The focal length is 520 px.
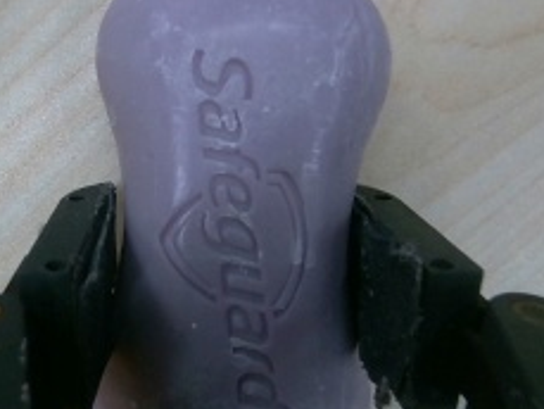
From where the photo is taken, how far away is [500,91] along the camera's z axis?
12.0 centimetres

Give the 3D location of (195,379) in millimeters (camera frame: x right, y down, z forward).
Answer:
(-12, 27, 80)

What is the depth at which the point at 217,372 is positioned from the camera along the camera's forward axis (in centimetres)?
8.0

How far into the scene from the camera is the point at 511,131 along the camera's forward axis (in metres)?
0.121

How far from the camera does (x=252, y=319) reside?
80mm

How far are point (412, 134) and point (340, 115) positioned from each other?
0.041 meters

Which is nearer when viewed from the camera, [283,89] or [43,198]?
[283,89]

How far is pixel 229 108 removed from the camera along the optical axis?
77mm

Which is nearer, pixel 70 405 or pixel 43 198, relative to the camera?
pixel 70 405

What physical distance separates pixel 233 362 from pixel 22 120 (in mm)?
68

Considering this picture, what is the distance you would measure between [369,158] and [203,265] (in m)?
0.053

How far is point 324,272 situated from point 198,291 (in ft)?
0.066

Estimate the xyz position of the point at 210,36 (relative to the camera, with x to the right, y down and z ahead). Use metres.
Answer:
(-0.009, -0.025, 0.076)

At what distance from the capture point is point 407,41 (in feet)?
0.379

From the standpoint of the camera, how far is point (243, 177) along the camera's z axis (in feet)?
0.257

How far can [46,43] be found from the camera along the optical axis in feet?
0.338

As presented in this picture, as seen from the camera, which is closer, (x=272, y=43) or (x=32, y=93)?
(x=272, y=43)

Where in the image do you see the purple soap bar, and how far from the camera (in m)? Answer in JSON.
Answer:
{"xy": [243, 196], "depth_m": 0.078}
